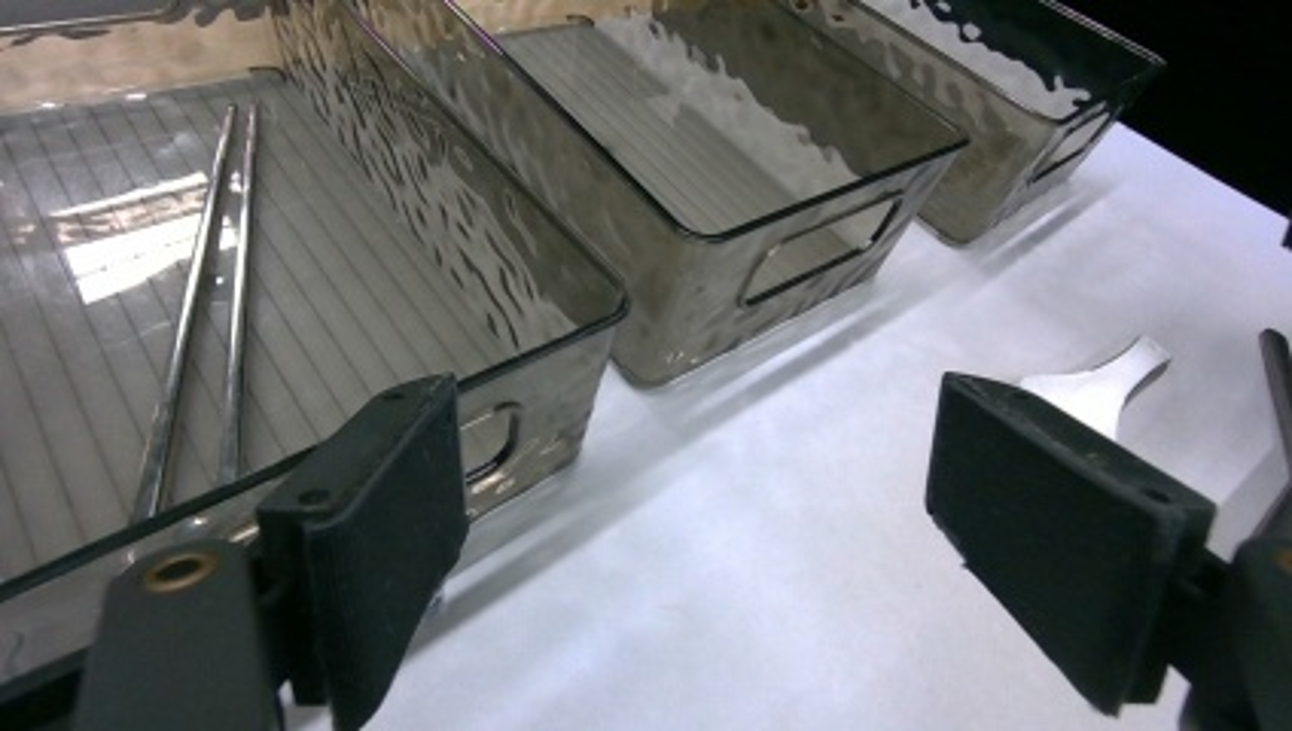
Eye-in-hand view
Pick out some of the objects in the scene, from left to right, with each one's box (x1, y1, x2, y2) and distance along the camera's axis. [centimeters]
transparent gray plastic bin: [0, 0, 625, 588], 26.2 cm
metal chopstick: [131, 104, 238, 524], 18.3 cm
metal chopstick: [216, 104, 256, 484], 19.6 cm
transparent gray plastic bin: [350, 0, 963, 387], 34.6 cm
transparent gray plastic bin: [783, 0, 1164, 244], 41.6 cm

